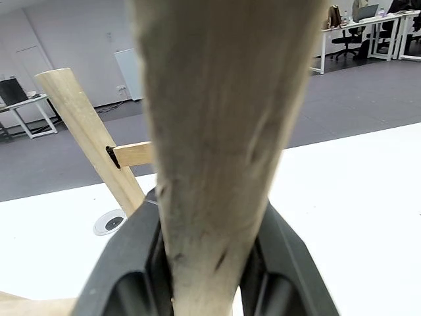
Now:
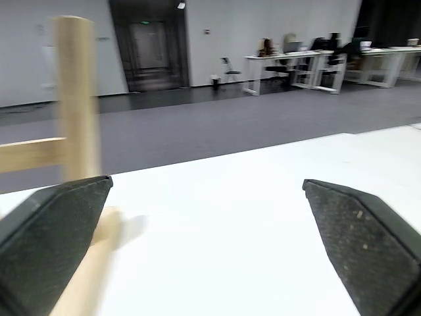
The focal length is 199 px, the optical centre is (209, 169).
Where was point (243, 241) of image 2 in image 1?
[324, 233]
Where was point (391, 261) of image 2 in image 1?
on the gripper
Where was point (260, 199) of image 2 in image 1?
[342, 191]
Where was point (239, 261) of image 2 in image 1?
[322, 252]
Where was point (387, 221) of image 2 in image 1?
on the gripper
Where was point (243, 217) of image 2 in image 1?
[322, 209]
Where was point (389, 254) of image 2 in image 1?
on the gripper
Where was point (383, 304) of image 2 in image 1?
on the gripper
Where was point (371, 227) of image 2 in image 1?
on the gripper
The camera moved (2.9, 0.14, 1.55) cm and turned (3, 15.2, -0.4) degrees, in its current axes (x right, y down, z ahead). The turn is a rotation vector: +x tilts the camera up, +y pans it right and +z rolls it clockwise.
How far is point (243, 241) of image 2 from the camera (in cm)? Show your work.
Same point in image 1: (324, 233)
Lens distortion: small
With the camera's turn undone = (324, 233) rotated by (-3, -15.2, 0.4) degrees = (263, 238)
Parallax in x = 263 − 243 = 20 px
Pixels from centre = 263 − 209 = 54 px
Depth = (focal length × move right − pixels from centre × move ahead) ÷ parallax = (199 × 2.9 − 54 × 1.55) ÷ 20 = (577.1 − 83.7) ÷ 20 = 493.4 ÷ 20 = 24.7 cm
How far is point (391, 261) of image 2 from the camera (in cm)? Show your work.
Same point in image 1: it moves with the camera, so can't triangulate
Depth by eye ≈ 6.0 cm
